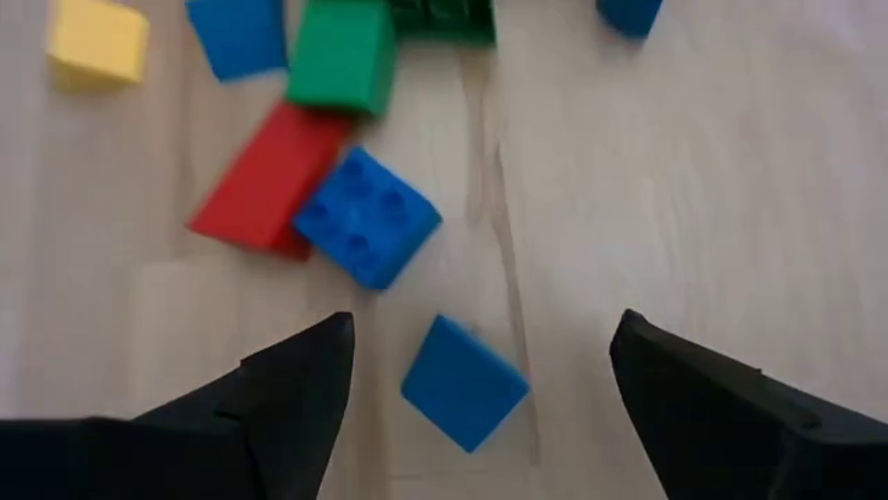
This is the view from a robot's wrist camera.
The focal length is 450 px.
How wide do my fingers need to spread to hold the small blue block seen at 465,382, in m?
0.032 m
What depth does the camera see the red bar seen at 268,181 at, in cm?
15.1 cm
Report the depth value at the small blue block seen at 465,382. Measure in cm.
13.4 cm
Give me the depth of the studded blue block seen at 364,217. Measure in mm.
139 mm
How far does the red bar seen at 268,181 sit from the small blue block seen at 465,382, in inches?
3.6 in
